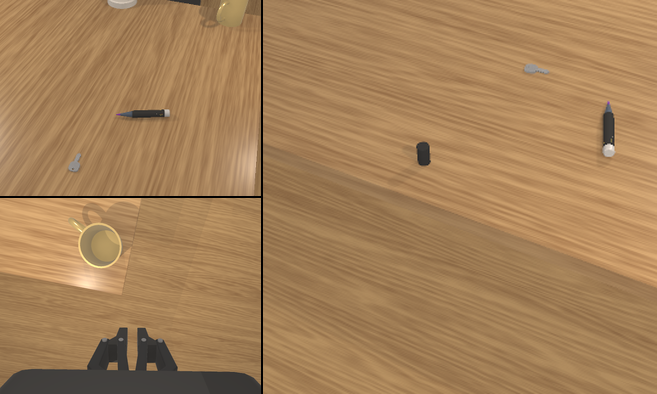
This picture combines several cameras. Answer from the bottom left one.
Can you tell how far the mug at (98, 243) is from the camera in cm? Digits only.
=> 31.5
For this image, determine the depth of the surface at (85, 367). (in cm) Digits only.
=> 135.3
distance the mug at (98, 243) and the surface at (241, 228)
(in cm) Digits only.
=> 114.5
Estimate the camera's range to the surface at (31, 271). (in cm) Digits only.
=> 33.2
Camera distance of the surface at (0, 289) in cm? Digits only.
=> 111.3
